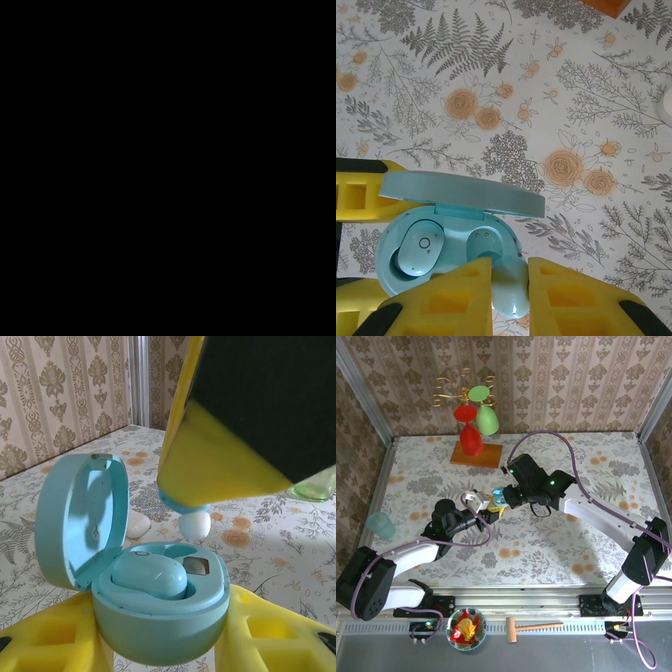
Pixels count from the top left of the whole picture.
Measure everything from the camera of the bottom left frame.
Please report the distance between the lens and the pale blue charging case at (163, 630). 0.06 meters.
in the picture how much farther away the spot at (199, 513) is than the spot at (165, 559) 0.02 meters.
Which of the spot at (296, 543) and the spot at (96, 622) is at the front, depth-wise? The spot at (96, 622).
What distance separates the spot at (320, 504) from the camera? 0.48 meters.
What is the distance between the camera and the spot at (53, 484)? 0.06 meters.
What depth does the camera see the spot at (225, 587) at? 0.08 meters.
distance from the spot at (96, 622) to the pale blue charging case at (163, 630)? 0.02 meters.
